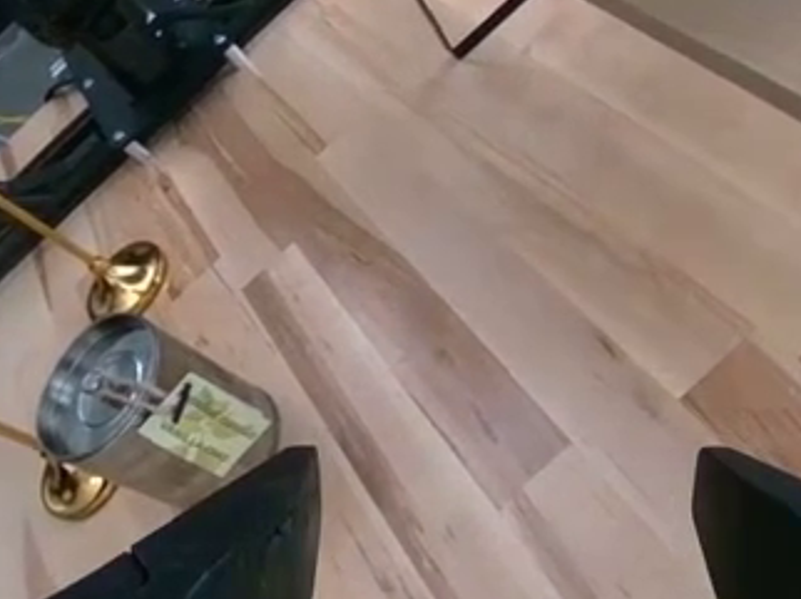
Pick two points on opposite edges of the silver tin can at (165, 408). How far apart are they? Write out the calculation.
Real span ≈ 7.1 cm
Opposite edges: (120, 483), (199, 353)
Apparent span = √((199 − 120)² + (483 − 353)²) = 152 px
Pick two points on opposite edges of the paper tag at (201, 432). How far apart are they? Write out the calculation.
Real span ≈ 3.7 cm
Opposite edges: (185, 461), (225, 392)
Apparent span = √((225 − 185)² + (461 − 392)²) = 80 px
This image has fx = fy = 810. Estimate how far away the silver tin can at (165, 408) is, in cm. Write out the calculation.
Depth = focal length × real span ÷ apparent span = 810 × 7.1 ÷ 152 = 37.8 cm
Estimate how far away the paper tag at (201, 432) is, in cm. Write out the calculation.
Depth = focal length × real span ÷ apparent span = 810 × 3.7 ÷ 80 = 37.5 cm
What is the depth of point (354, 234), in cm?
47.7
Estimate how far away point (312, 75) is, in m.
0.575
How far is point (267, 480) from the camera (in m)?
0.092
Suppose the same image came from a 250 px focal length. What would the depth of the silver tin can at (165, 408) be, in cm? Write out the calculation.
Depth = focal length × real span ÷ apparent span = 250 × 7.1 ÷ 152 = 11.7 cm
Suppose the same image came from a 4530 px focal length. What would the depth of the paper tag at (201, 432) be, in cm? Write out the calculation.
Depth = focal length × real span ÷ apparent span = 4530 × 3.7 ÷ 80 = 209.5 cm
